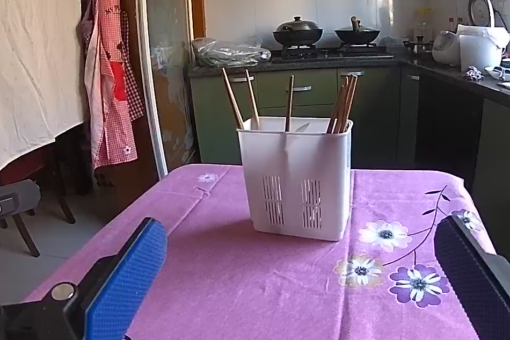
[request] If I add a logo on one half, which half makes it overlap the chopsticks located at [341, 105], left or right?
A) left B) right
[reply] B
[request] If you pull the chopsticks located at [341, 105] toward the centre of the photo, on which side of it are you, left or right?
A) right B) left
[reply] B
